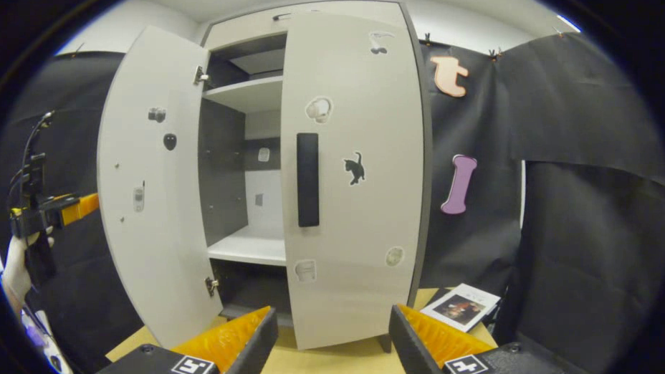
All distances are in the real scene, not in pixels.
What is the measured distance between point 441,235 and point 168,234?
1022 mm

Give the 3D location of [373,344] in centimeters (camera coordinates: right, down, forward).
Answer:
(12.1, 49.5, 49.9)

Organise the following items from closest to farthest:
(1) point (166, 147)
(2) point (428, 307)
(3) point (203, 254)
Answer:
(1) point (166, 147) → (3) point (203, 254) → (2) point (428, 307)

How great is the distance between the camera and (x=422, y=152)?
402 millimetres

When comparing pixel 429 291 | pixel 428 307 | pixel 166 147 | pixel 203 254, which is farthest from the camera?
pixel 429 291

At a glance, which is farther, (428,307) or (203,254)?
(428,307)

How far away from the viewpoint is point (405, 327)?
0.101m

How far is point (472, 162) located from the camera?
2.987 ft

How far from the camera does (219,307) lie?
1.606 feet

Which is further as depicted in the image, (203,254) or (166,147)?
(203,254)

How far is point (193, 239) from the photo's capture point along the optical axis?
434mm

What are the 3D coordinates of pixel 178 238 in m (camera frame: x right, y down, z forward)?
(-0.318, 0.108, 0.388)

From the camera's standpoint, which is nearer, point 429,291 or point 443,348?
point 443,348

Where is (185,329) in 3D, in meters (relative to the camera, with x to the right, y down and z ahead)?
(-0.334, 0.343, 0.341)

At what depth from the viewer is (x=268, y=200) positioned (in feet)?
2.334

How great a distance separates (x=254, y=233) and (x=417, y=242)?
46.5 centimetres

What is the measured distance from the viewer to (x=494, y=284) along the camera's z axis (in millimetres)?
885

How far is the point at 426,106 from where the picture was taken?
15.58 inches

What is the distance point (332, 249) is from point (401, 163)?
0.214 m

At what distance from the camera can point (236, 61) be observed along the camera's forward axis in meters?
0.578

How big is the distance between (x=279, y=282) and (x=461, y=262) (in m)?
0.851

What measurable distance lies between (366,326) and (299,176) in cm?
39.2

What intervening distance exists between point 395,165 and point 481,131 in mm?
810
